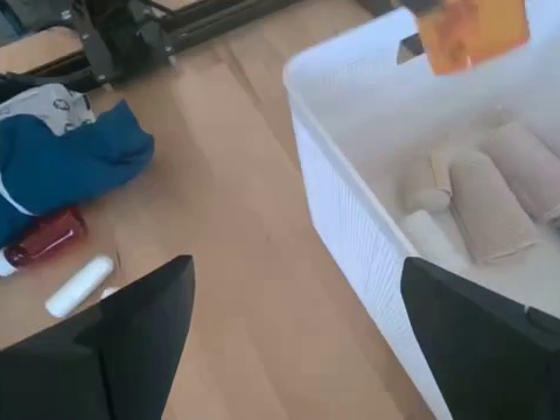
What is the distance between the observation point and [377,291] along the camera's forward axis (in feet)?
1.07

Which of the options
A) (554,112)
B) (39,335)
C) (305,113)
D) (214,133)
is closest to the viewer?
(39,335)

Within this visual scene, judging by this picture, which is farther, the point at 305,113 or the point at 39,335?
the point at 305,113

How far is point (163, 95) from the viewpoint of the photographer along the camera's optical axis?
0.55 metres

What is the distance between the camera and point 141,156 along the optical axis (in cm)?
44.1

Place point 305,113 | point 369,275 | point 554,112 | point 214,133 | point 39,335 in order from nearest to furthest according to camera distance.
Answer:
point 39,335 < point 305,113 < point 369,275 < point 554,112 < point 214,133

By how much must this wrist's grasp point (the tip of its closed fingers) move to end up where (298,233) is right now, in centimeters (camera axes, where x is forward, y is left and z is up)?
(32.5, -1.5, -0.9)

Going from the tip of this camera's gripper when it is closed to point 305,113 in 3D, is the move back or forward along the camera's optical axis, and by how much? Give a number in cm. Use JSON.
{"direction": "forward", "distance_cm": 13.4}

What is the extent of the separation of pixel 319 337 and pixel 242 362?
0.265 ft

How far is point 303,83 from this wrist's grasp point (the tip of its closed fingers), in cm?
19.2

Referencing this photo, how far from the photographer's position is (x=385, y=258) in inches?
10.02

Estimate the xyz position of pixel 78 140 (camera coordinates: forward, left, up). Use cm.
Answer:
(41.4, 22.7, 7.8)

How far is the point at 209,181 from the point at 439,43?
0.34 meters

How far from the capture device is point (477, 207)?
39.9 centimetres

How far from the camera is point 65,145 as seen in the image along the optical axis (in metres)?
0.41

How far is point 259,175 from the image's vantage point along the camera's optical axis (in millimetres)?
474

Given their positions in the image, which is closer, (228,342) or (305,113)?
(305,113)

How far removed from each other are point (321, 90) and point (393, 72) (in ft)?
0.24

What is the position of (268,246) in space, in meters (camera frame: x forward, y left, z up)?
(0.429, 0.013, -0.041)

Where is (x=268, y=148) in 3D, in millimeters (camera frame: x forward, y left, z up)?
(492, 15, 80)

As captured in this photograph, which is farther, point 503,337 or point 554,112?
point 554,112

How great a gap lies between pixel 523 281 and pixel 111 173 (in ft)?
1.51

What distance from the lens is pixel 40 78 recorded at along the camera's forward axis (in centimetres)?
52.2

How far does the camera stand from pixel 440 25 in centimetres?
17.8

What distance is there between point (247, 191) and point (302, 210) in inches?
2.83

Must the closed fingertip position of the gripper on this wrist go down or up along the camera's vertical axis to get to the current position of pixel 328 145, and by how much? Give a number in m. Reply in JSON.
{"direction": "up", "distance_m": 0.058}

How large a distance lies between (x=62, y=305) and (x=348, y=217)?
0.32 metres
